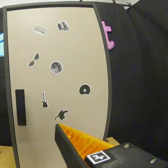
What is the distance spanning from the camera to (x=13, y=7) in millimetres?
366

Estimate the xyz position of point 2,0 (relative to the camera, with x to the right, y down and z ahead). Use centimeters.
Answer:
(-76.2, -105.7, 98.5)

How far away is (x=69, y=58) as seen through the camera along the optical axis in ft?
1.428

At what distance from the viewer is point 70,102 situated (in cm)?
44.8

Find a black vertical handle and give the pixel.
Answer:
(20, 107)

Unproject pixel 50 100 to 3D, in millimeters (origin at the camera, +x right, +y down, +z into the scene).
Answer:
(-105, 62, 427)

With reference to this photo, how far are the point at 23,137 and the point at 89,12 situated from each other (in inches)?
23.08

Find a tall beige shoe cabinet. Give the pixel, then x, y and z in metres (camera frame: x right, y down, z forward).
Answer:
(59, 90), at (-0.079, 0.023, 0.433)

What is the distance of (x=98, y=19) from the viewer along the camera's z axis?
470 millimetres

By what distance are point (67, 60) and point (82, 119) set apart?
0.240 meters

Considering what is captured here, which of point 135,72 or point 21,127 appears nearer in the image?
point 21,127

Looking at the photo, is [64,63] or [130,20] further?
[130,20]

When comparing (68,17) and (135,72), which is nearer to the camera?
(68,17)

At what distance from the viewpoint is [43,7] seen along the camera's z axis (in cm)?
40.0

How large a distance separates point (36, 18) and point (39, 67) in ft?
0.659

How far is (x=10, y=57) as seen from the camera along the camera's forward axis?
0.377 m

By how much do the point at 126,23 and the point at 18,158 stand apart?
137.6 cm

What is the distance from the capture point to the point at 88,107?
471mm

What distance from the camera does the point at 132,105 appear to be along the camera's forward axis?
1.116 meters
